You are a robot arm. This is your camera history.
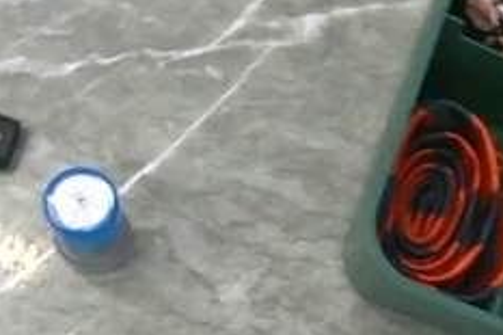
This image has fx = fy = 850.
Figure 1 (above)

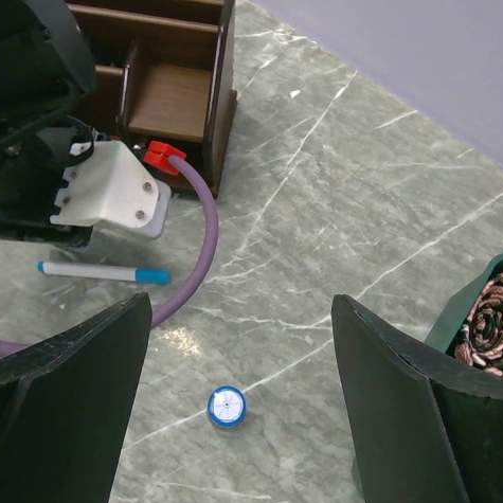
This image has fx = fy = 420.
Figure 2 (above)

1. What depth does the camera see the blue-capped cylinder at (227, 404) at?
Roughly 29.8 centimeters from the viewpoint.
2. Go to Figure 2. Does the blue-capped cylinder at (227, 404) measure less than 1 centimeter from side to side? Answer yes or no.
No.
